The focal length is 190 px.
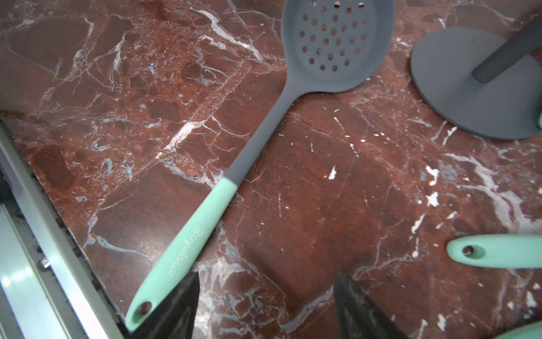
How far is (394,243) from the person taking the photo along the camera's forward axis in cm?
15.1

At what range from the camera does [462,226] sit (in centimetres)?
15.7

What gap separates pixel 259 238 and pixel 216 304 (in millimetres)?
51

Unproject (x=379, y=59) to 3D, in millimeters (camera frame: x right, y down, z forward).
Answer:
(102, -97, 185)

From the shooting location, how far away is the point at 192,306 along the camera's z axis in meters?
0.085

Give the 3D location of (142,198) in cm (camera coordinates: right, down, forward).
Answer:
(-10.7, 2.3, 15.7)

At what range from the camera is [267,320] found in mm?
130

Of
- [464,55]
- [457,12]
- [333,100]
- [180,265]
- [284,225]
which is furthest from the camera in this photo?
[457,12]

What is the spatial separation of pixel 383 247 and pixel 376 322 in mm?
100

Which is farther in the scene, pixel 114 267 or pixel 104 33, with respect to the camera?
pixel 104 33

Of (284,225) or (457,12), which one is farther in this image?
(457,12)

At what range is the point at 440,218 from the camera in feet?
0.520

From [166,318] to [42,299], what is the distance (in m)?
0.147

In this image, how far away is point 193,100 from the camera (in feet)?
0.633

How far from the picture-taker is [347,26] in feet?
0.579

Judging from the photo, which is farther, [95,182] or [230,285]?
[95,182]

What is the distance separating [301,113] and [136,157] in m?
0.158

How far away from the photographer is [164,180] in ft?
0.534

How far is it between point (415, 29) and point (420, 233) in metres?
0.229

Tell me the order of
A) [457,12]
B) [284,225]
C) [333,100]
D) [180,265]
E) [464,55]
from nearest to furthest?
[180,265], [284,225], [333,100], [464,55], [457,12]

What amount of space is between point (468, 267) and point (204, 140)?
0.756ft

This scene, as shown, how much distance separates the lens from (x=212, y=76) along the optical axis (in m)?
0.205

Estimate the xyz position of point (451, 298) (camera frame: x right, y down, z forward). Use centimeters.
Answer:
(12.7, 8.5, 13.9)
